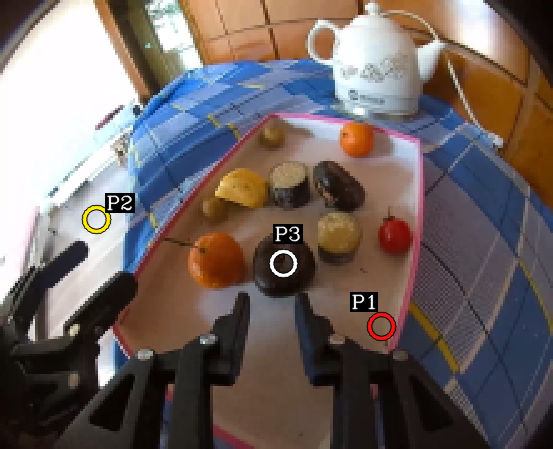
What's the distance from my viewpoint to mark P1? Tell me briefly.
Its depth is about 12.0 centimetres.
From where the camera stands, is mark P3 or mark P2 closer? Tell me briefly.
It looks like mark P3 is nearer.
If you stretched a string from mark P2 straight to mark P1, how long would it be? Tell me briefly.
I get 184.3 centimetres.
